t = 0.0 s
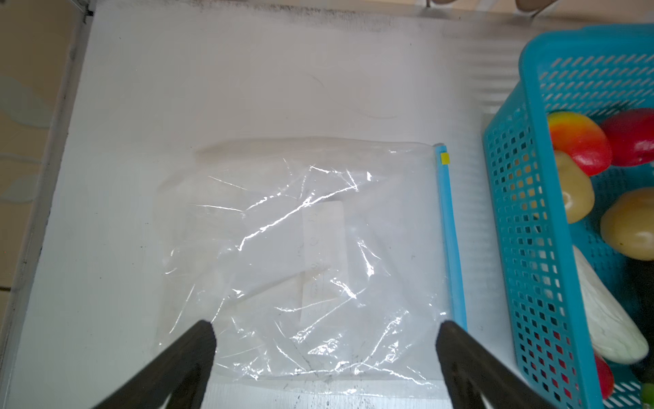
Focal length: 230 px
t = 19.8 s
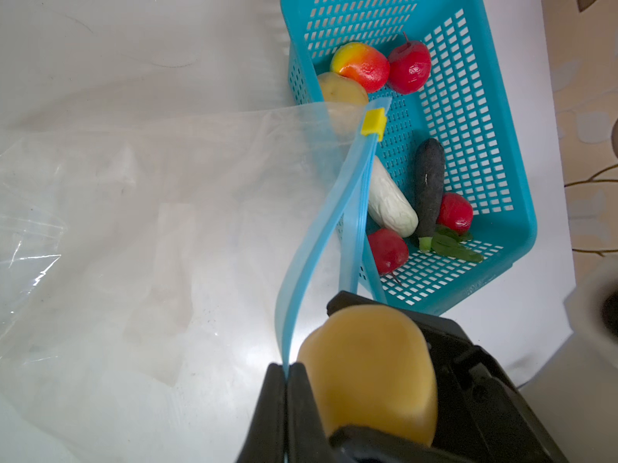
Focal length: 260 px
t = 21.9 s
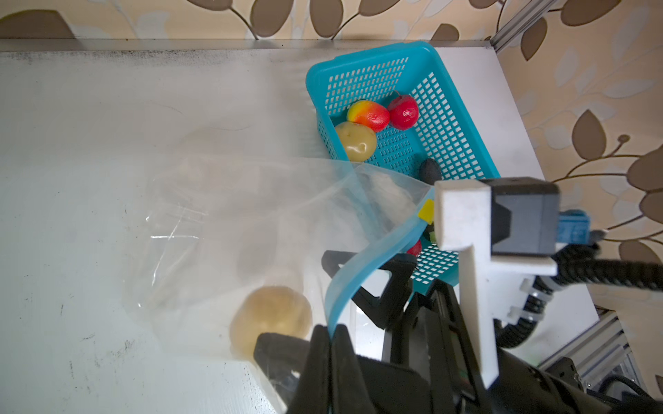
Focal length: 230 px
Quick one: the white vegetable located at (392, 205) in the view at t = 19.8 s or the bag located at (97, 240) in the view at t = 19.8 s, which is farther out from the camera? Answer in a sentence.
Of the bag located at (97, 240) in the view at t = 19.8 s and the white vegetable located at (392, 205) in the view at t = 19.8 s, the more distant from the viewpoint is the white vegetable.
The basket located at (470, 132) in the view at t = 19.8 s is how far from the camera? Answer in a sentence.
The basket located at (470, 132) in the view at t = 19.8 s has a depth from the camera of 15 in.
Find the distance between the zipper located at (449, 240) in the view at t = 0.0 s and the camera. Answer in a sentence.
The zipper located at (449, 240) in the view at t = 0.0 s sits 11 in from the camera.
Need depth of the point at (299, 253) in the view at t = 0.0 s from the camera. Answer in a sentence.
Relative to the camera, the point at (299, 253) in the view at t = 0.0 s sits at a depth of 11 in.
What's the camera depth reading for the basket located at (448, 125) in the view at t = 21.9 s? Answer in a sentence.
Seen from the camera, the basket located at (448, 125) in the view at t = 21.9 s lies at a depth of 17 in.
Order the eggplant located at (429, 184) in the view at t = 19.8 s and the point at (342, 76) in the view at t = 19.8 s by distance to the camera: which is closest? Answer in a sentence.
Of the eggplant located at (429, 184) in the view at t = 19.8 s and the point at (342, 76) in the view at t = 19.8 s, the shallower in depth is the point at (342, 76) in the view at t = 19.8 s.
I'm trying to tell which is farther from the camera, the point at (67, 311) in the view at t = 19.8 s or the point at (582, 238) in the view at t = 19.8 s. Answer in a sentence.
Comparing the point at (582, 238) in the view at t = 19.8 s and the point at (67, 311) in the view at t = 19.8 s, the more distant object is the point at (582, 238) in the view at t = 19.8 s.
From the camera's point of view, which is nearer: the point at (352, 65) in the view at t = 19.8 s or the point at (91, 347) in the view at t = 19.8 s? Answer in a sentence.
Of the point at (352, 65) in the view at t = 19.8 s and the point at (91, 347) in the view at t = 19.8 s, the lower depth value goes to the point at (91, 347) in the view at t = 19.8 s.
